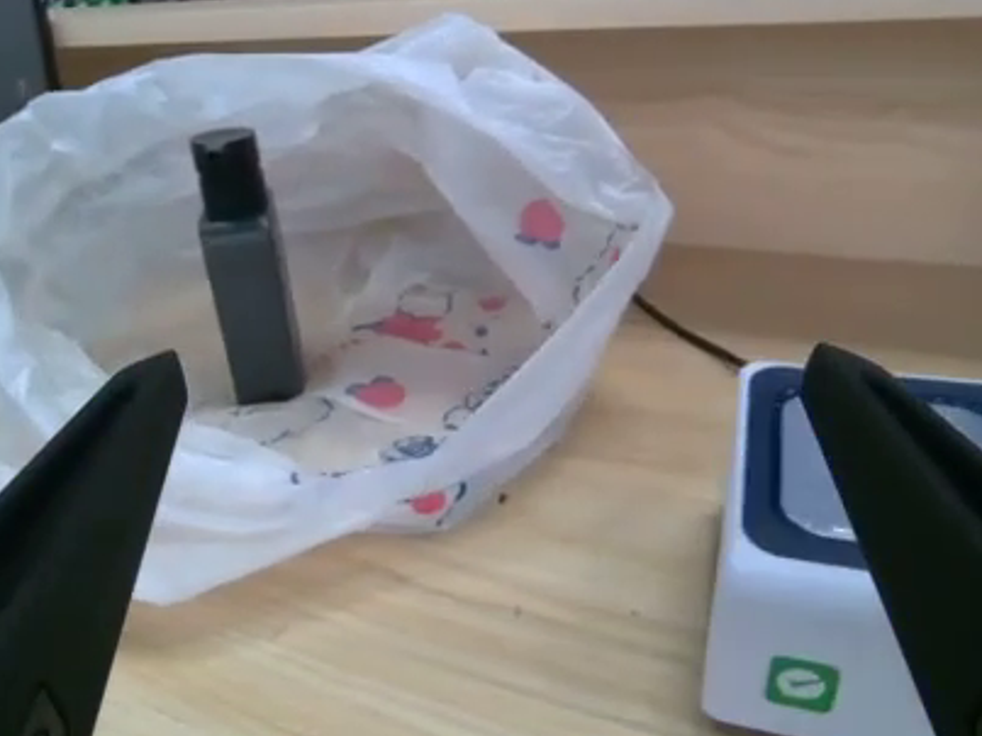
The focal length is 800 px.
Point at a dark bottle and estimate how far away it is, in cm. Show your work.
Position in the image: (247, 276)
Endpoints: (215, 133), (275, 401)
Apparent size = sqrt((275 - 215)^2 + (401 - 133)^2) = 275 px
True size ≈ 13.4 cm
Distance = focal length * true size / apparent size = 800 * 13.4 / 275 = 39.0 cm
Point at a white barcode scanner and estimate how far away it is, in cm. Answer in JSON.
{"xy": [795, 615], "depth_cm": 21.6}
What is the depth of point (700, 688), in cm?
25.4
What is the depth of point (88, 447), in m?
0.098
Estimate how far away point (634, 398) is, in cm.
40.2
